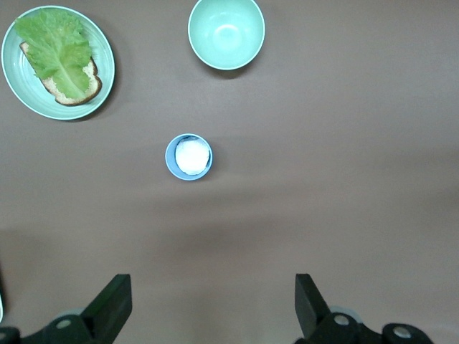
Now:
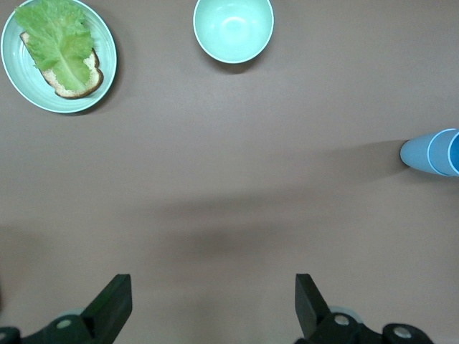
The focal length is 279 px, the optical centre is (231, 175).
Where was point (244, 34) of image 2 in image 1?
[237, 40]
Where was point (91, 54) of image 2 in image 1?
[89, 63]
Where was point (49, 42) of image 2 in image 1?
[49, 52]
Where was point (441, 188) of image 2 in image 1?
[426, 184]
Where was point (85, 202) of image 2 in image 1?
[87, 205]
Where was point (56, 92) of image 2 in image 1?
[56, 99]
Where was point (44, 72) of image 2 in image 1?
[44, 81]
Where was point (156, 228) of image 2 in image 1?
[156, 229]
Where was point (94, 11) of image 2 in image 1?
[91, 21]
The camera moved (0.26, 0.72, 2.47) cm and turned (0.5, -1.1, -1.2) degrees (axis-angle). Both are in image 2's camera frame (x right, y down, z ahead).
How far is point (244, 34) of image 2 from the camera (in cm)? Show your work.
Match in image 1: (237, 40)
Lens distortion: small
Corrected for the turn = (237, 40) rotated by (-0.5, 1.1, 1.2) degrees = (245, 43)
Disparity in y = 43 - 34 = 9 px, too small to triangulate
Depth ~ 50.7 cm
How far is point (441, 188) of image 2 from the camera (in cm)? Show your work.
Match in image 1: (426, 184)
Lens distortion: small
Corrected for the turn = (426, 184) rotated by (-0.5, 1.1, 1.2) degrees = (434, 191)
Disparity in x = 434 - 441 = -7 px, too small to triangulate
Depth ~ 56.9 cm
